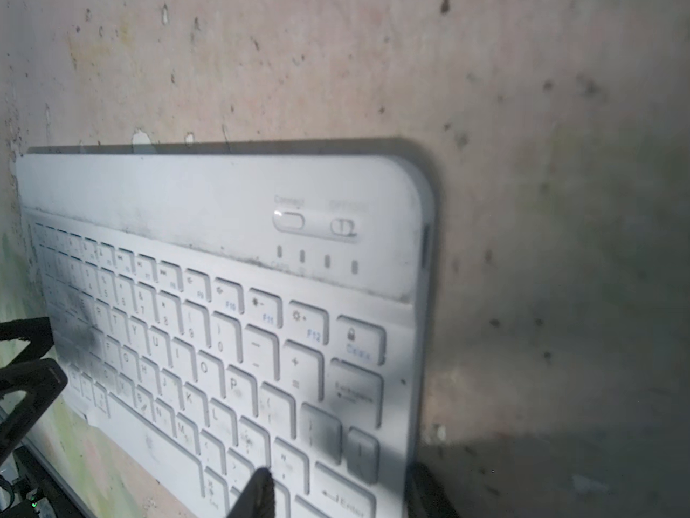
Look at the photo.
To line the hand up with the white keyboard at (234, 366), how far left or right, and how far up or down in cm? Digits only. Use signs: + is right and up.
(-3, +1)
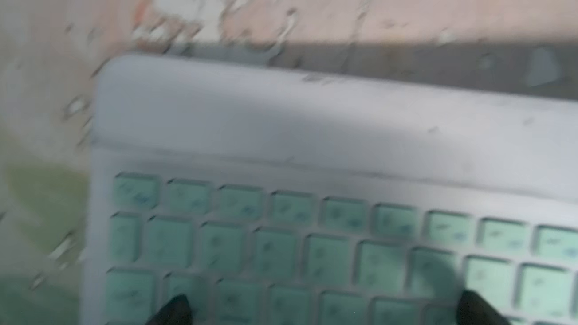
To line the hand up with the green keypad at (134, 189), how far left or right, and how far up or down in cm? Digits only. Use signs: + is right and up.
(-6, +3)
